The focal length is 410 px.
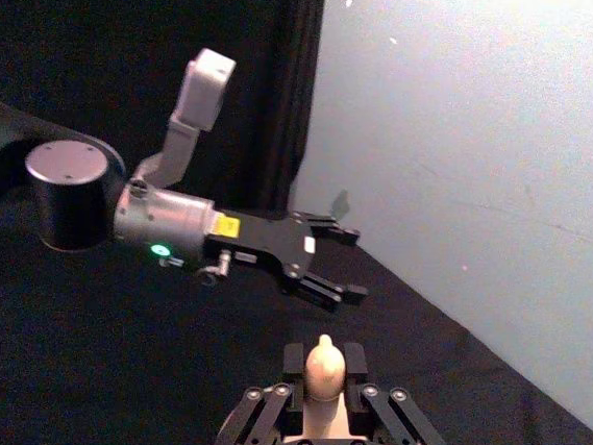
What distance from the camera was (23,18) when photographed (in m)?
0.718

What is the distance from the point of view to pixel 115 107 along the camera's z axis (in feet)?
2.738

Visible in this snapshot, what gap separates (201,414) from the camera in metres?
0.344

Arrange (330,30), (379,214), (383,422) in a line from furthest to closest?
(330,30) → (379,214) → (383,422)

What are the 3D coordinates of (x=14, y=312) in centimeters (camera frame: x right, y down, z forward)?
(-29.1, 9.3, 42.5)

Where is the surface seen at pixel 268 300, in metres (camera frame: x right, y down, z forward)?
(-0.036, 0.102, 0.535)

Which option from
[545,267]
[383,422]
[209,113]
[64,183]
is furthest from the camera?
[545,267]

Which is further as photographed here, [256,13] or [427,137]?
[256,13]

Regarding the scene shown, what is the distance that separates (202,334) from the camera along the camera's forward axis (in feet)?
1.462

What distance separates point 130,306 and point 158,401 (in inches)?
5.96

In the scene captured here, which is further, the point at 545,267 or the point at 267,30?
the point at 267,30

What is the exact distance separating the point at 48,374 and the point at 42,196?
160 mm

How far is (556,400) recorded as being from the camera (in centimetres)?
45.1

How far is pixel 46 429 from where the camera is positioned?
0.306 m

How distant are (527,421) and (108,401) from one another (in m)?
0.395

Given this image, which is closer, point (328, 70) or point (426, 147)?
point (426, 147)

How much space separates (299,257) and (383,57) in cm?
51.8

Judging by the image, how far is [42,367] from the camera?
362mm

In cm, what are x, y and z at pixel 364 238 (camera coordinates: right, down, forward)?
(12.9, 3.0, 77.9)

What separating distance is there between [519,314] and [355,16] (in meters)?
0.632

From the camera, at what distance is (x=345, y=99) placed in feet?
2.757

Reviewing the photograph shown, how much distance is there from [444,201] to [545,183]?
0.154m

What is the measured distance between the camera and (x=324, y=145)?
915 millimetres
